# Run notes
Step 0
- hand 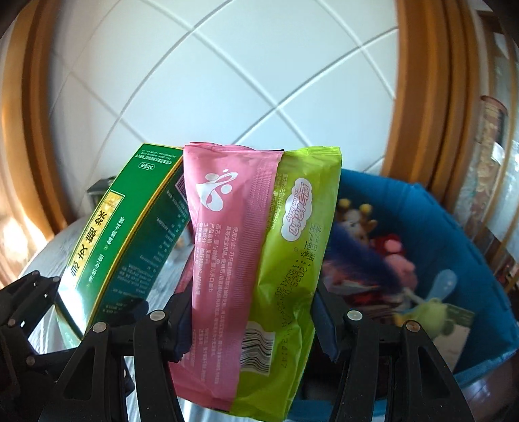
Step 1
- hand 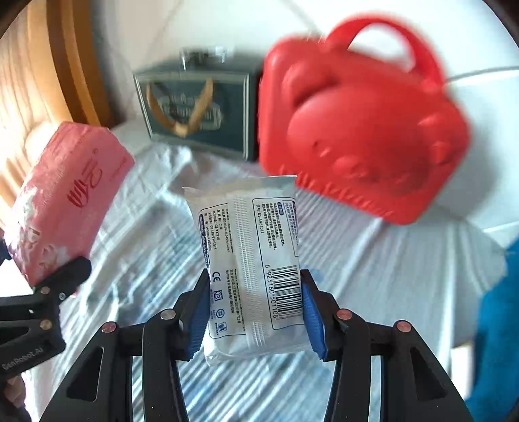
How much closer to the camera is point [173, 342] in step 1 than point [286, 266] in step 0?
31 millimetres
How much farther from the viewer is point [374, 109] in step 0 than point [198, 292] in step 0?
roughly 445 millimetres
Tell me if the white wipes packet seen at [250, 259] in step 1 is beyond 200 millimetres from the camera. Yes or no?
no
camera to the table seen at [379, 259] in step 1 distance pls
roughly 265 millimetres
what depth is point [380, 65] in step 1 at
roughly 141 millimetres
